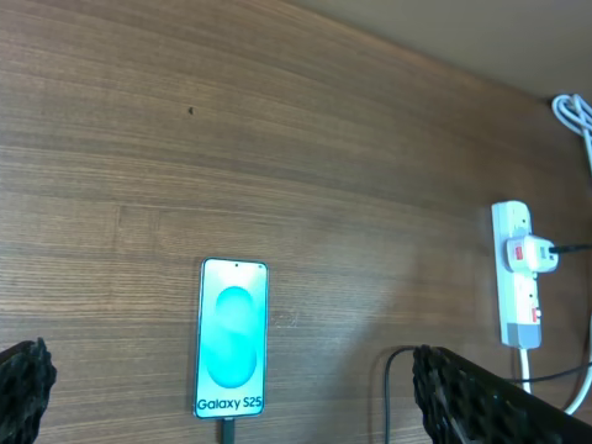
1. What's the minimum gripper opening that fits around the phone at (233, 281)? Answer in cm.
6.8
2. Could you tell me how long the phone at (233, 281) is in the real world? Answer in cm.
14.2
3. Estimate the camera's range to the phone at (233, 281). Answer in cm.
38.8
